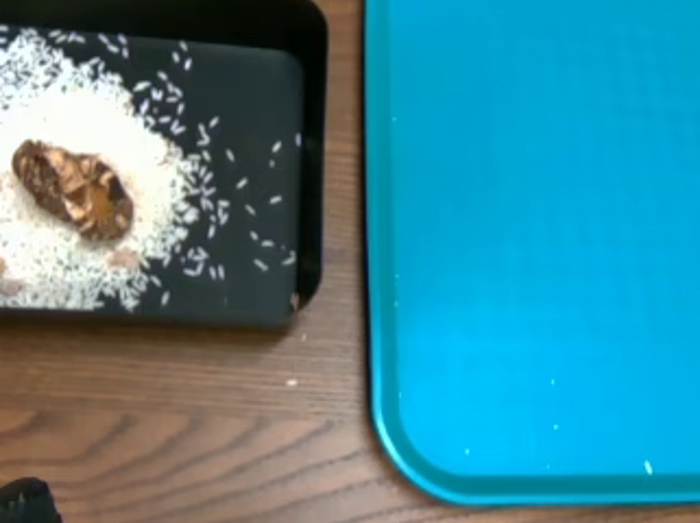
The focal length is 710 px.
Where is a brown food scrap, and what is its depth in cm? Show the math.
Position in the image: (73, 181)
Edges: (55, 215), (94, 157)
Size in pixels = √((94 − 55)² + (215 − 157)²) = 70 px
Actual size ≈ 3.4 cm
Distance from the camera = focal length × actual size / size in pixels = 710 × 3.4 / 70 = 34.5 cm
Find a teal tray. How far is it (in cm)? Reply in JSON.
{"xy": [633, 341], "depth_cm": 38.8}
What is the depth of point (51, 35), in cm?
38.6
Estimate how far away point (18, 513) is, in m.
0.085
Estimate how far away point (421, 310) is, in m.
0.371
